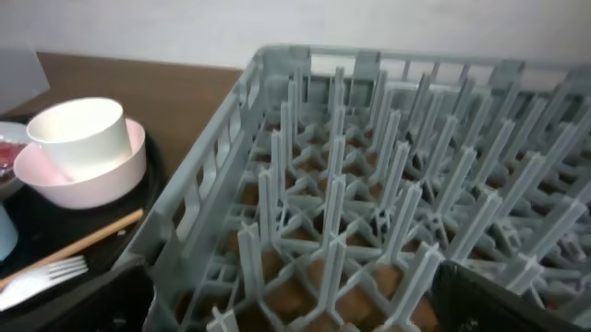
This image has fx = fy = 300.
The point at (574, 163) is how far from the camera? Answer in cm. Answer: About 36.7 centimetres from the camera.
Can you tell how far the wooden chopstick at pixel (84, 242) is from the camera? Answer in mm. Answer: Its depth is about 266 millimetres.
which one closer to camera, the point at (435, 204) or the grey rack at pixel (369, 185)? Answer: That would be the point at (435, 204).
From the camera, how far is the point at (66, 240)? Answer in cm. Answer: The point at (66, 240) sits about 27.7 centimetres away.
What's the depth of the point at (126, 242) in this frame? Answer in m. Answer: That's 0.264 metres.
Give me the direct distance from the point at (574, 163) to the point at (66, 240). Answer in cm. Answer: roughly 57.1 centimetres
